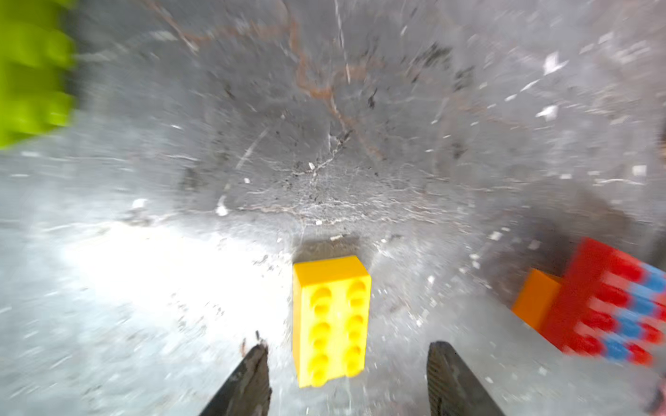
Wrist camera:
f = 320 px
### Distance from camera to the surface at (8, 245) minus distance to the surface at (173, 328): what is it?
-2.8 centimetres

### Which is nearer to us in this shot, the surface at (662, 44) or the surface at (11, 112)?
the surface at (11, 112)

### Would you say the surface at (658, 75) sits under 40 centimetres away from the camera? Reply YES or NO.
YES

